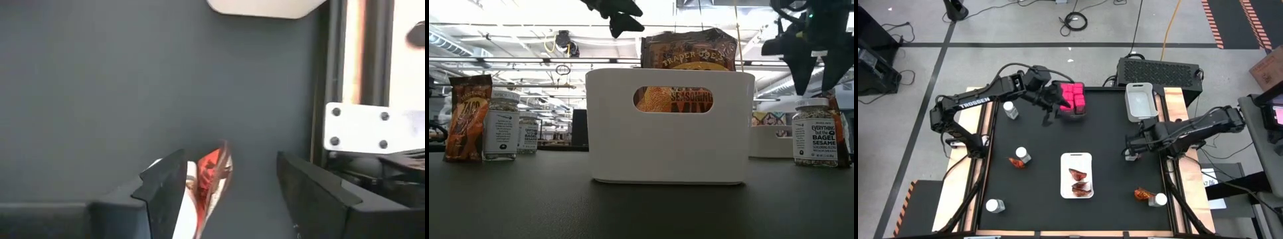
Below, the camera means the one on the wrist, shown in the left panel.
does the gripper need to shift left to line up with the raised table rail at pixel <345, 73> Nope
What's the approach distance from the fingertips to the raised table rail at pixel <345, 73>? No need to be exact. The remaining forward travel before the fingers are even with the raised table rail at pixel <345, 73> is 14 cm.
